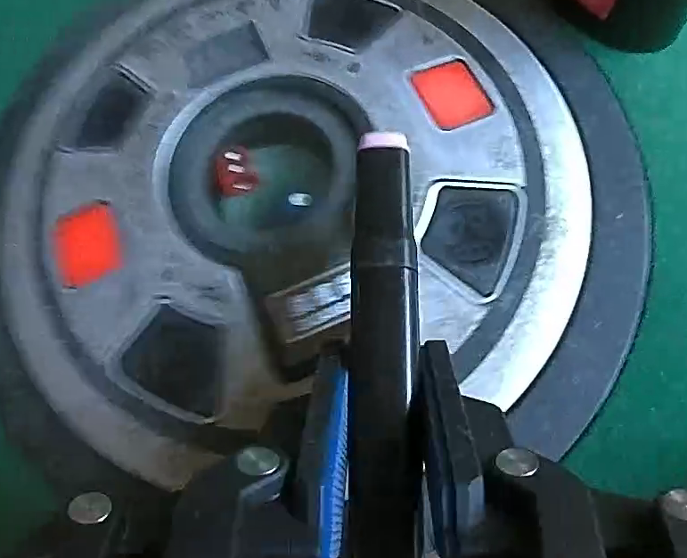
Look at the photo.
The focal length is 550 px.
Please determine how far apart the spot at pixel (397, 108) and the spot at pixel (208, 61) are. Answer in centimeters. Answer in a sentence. The direct distance between the spot at pixel (397, 108) and the spot at pixel (208, 61) works out to 7.0 centimeters.
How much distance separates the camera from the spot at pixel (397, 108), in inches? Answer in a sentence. The range from the camera to the spot at pixel (397, 108) is 6.5 inches.
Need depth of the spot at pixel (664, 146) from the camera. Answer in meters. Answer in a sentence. In this image, the depth of the spot at pixel (664, 146) is roughly 0.158 meters.
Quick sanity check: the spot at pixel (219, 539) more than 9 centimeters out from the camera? No
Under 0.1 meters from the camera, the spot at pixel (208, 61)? No
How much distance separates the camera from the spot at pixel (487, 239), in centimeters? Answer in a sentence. Seen from the camera, the spot at pixel (487, 239) lies at a depth of 15.2 centimeters.
